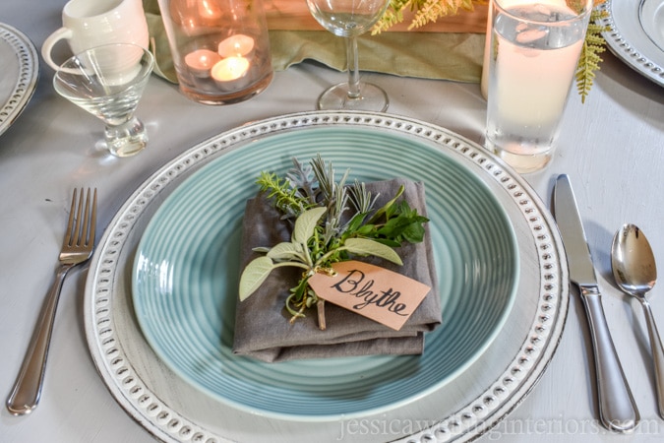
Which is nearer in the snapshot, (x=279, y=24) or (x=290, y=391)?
(x=290, y=391)

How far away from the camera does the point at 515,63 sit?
0.64 metres

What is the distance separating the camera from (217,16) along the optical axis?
0.87 meters

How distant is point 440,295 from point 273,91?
1.38 feet

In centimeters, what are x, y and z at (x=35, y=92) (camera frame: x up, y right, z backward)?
(19, -44, -90)

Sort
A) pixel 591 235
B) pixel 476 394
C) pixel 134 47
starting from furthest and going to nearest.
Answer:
1. pixel 134 47
2. pixel 591 235
3. pixel 476 394

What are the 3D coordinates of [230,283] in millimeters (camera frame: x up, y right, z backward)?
(-62, -102, -612)

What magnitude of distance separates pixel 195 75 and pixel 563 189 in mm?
512

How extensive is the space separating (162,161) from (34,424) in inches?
13.8

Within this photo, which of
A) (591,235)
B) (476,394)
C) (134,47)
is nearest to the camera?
(476,394)

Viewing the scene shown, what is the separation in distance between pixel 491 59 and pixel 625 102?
218mm

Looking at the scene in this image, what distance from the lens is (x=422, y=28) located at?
88 centimetres

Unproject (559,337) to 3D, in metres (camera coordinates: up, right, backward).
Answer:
(-0.10, 0.19, -0.52)

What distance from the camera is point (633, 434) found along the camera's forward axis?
47 centimetres

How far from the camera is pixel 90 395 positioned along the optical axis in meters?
0.55

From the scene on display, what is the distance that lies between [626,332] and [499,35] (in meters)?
0.32

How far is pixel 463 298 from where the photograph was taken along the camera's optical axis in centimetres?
57

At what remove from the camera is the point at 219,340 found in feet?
1.83

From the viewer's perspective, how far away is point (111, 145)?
787 mm

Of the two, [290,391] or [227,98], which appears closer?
[290,391]

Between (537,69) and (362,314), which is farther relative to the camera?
(537,69)

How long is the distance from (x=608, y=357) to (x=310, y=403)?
0.83ft

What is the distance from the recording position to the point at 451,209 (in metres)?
0.64
